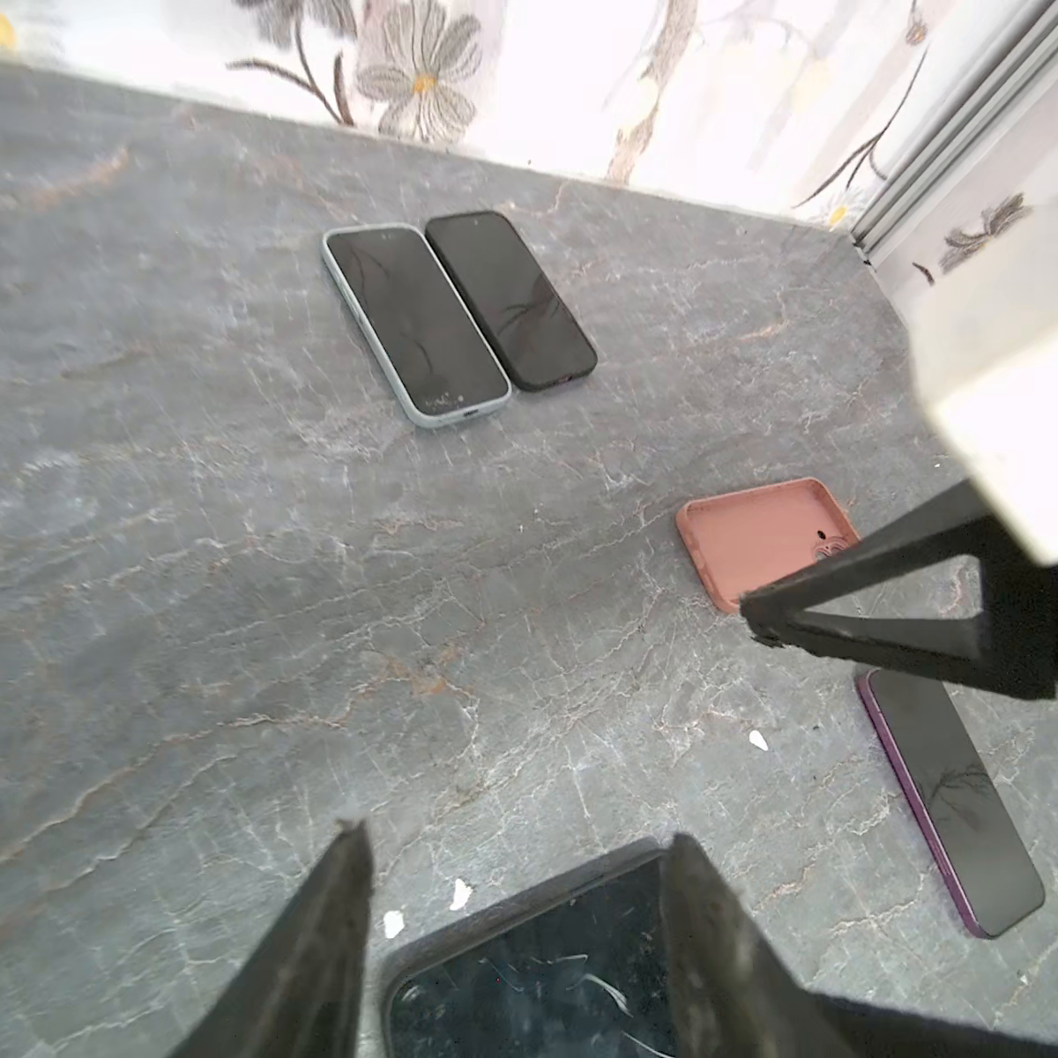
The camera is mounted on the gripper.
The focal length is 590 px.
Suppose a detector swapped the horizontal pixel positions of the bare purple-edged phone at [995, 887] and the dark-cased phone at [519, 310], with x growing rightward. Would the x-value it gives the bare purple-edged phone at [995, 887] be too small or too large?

Too small

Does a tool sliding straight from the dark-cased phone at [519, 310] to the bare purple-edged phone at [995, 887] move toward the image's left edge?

No

